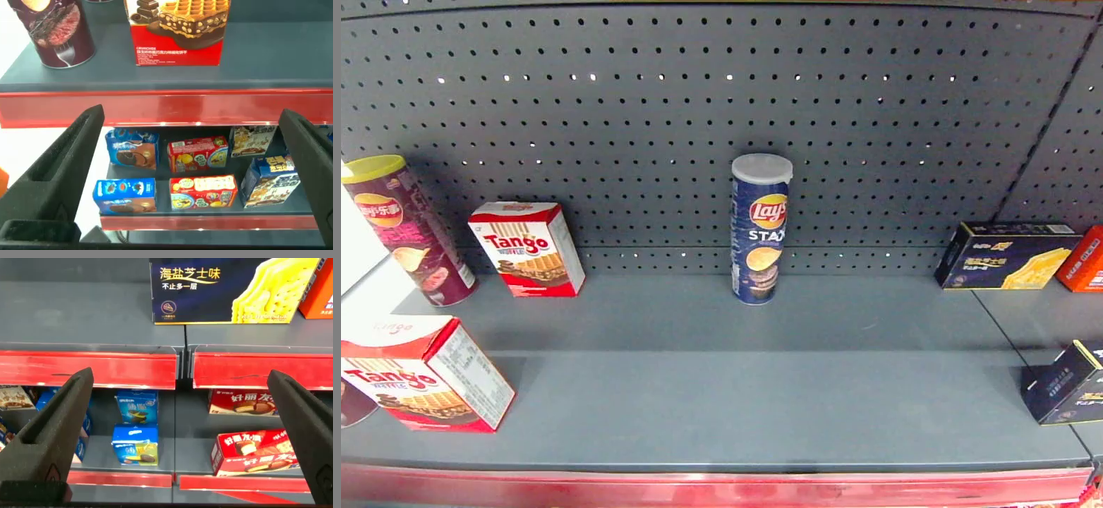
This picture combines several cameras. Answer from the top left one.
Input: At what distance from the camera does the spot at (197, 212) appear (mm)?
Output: 523 mm or so.
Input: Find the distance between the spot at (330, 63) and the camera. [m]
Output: Somewhere near 0.255 m.
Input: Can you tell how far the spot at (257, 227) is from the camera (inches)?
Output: 21.2 in from the camera.
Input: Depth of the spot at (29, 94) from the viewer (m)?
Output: 0.244 m, roughly.
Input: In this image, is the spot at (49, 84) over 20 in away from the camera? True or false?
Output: False
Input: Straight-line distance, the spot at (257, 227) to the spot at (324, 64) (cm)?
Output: Best guess: 42.9 cm.
